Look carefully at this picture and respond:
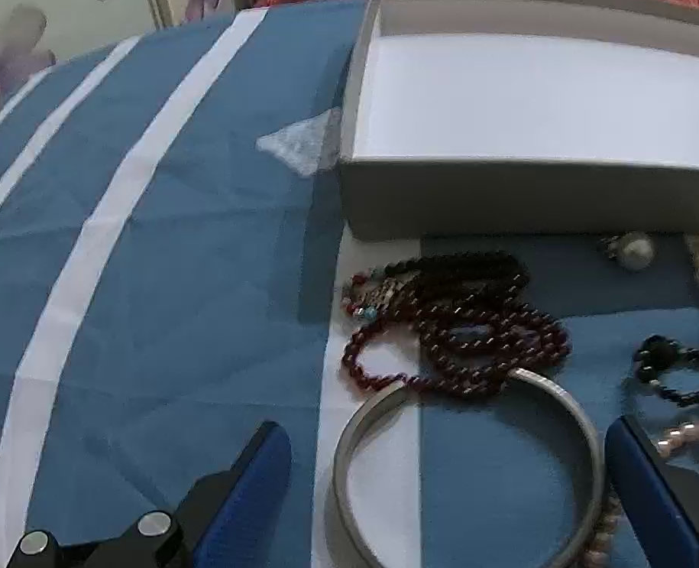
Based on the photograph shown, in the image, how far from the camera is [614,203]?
0.438 feet

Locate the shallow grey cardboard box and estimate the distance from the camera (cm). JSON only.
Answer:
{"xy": [634, 194], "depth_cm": 12.9}

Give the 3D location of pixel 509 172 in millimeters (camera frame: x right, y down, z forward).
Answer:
(46, -33, 129)

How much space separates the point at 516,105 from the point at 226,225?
0.467 ft

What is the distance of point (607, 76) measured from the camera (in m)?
0.219

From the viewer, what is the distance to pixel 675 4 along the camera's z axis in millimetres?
230

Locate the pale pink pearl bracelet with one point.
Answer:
(649, 550)

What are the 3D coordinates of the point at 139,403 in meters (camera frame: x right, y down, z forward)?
(-0.069, 0.036, 0.137)

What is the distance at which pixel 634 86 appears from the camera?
0.693ft

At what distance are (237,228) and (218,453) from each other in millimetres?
87

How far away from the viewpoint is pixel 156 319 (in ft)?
0.514

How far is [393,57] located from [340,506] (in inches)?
9.17

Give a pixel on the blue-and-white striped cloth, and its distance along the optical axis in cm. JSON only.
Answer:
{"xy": [160, 278], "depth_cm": 16.8}

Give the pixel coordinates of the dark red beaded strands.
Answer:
(458,332)

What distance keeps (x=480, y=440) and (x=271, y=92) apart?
20.9cm

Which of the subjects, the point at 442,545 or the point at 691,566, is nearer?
the point at 691,566

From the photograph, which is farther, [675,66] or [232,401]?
[675,66]

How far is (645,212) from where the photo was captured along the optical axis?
0.135 metres

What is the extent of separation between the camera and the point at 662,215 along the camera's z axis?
0.439 feet

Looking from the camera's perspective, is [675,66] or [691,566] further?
[675,66]

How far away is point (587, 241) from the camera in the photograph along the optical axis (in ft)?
0.486

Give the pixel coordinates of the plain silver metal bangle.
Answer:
(467, 492)
